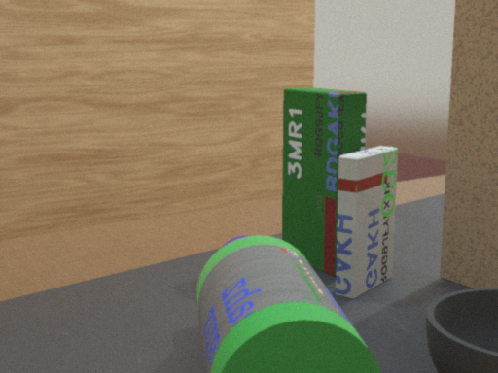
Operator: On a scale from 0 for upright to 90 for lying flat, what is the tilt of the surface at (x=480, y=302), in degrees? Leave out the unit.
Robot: 3
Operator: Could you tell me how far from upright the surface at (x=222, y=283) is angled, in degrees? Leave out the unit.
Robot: 46
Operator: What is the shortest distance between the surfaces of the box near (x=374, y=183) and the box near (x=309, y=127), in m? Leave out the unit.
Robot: 0.009
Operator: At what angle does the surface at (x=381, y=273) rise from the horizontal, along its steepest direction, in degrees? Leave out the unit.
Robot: 90
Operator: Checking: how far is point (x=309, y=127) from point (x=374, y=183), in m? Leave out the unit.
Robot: 0.059
